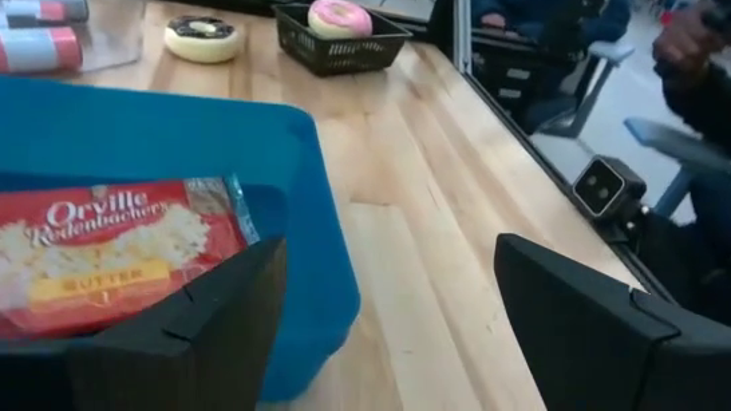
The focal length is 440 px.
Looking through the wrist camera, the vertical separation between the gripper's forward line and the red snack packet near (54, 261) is six centimetres down.
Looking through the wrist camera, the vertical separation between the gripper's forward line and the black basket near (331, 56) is one centimetre up.
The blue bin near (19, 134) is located twenty-eight centimetres from the end effector's fingertips.
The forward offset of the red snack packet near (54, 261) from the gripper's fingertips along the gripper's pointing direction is ten centimetres.
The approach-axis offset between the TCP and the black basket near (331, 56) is forty-four centimetres.
